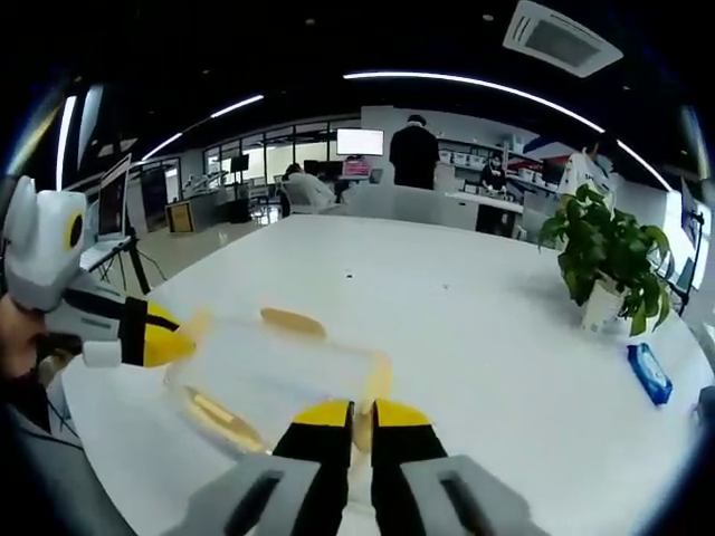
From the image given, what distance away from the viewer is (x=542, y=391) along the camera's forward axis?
22.5 cm

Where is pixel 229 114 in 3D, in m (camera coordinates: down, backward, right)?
(-3.655, -3.431, -2.768)

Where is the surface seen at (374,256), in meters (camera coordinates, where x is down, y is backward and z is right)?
(-0.078, -0.633, 0.043)

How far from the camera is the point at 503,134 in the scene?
3.154 m

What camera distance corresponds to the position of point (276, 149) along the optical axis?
438.6 cm

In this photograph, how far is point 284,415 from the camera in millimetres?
188

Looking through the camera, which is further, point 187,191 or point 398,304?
point 187,191

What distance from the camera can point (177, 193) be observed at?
4.054 m

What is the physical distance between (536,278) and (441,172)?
221.7 cm

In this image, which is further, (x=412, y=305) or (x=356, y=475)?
(x=412, y=305)

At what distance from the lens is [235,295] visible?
438 mm

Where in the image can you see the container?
[274,374]

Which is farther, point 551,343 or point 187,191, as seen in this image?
point 187,191

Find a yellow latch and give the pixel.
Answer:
(375, 382)

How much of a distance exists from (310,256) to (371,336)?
0.357 meters

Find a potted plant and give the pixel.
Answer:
[609, 251]

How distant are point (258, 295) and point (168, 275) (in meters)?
2.426

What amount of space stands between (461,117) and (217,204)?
5.034m

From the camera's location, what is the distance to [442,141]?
11.705ft

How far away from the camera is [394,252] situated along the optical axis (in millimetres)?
655
